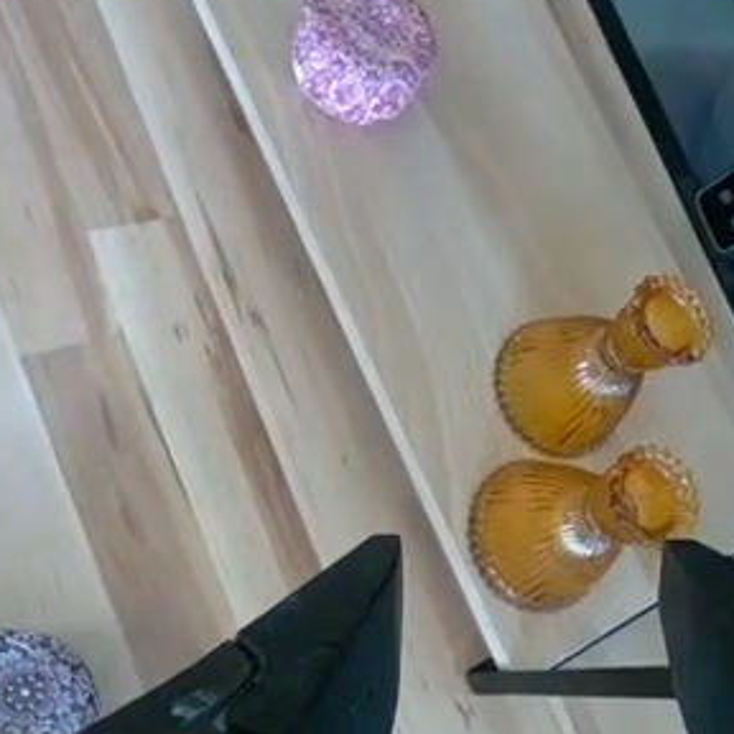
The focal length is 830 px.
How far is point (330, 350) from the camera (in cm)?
41.2
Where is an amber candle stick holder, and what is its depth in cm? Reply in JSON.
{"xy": [577, 360], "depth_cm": 37.0}
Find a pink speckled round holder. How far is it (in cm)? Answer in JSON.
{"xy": [368, 47], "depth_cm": 36.4}
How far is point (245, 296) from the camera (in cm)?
40.1
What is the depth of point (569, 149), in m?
0.453
